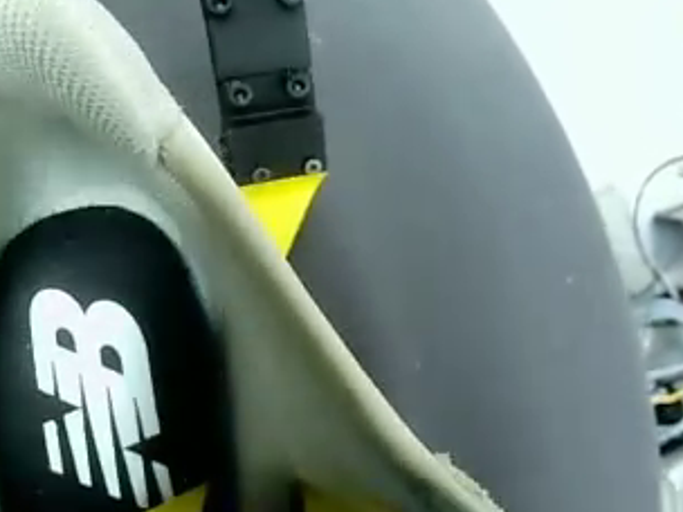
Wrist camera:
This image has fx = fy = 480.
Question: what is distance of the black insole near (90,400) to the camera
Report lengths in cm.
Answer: 9.7 centimeters

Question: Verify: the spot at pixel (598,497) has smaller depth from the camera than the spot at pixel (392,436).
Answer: nope

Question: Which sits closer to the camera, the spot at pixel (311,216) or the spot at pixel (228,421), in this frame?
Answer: the spot at pixel (228,421)

